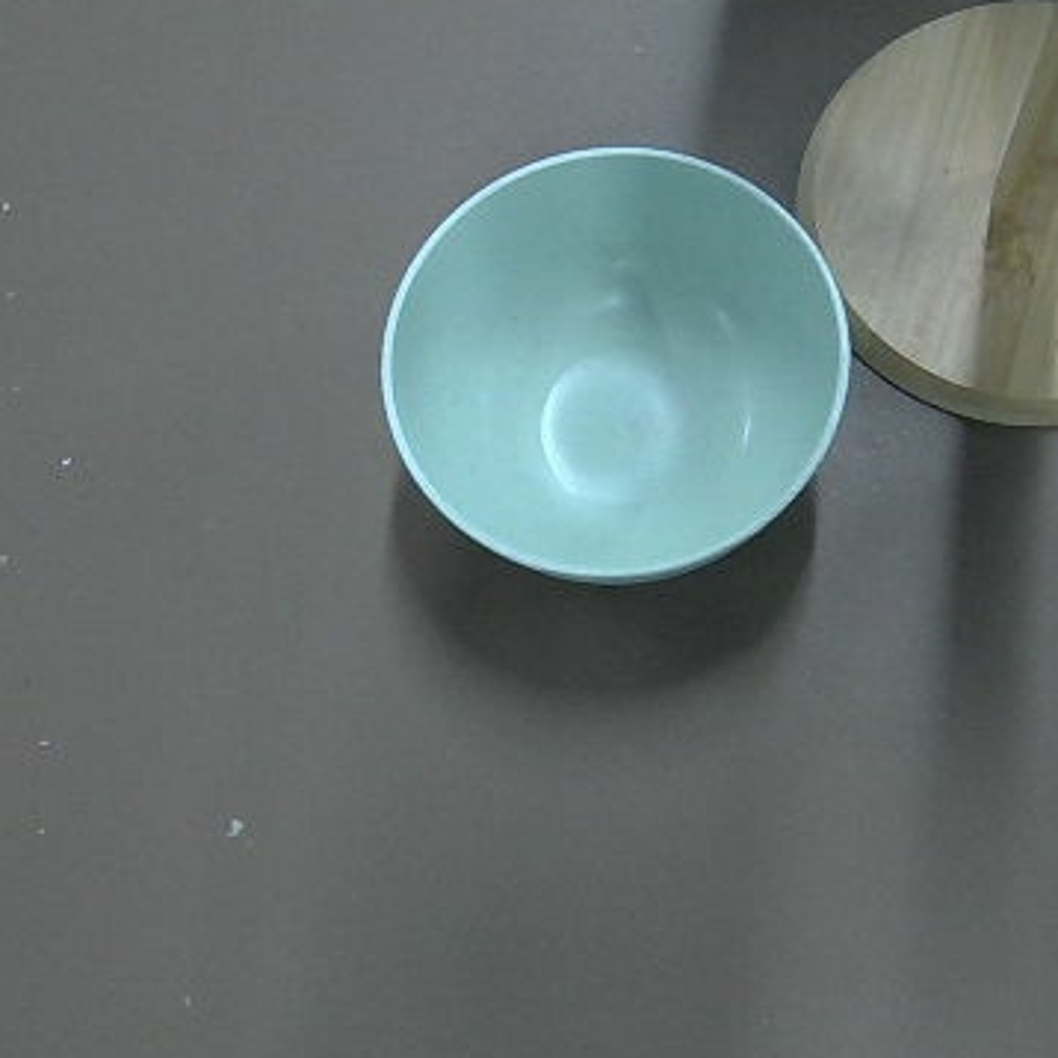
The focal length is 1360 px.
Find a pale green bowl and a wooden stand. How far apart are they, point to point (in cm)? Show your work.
Pale green bowl: pixel (616, 350), depth: about 43.5 cm
Wooden stand: pixel (1035, 199), depth: about 41.9 cm
Offset across the image: about 13.6 cm
Depth offset = 43.5 - 41.9 = 1.6 cm
Straight-line distance = sqrt(offset across the image^2 + depth offset^2) = sqrt(13.6^2 + 1.6^2) = 13.7 cm
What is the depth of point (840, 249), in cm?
44.0
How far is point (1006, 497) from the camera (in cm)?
42.8
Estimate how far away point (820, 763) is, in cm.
41.1
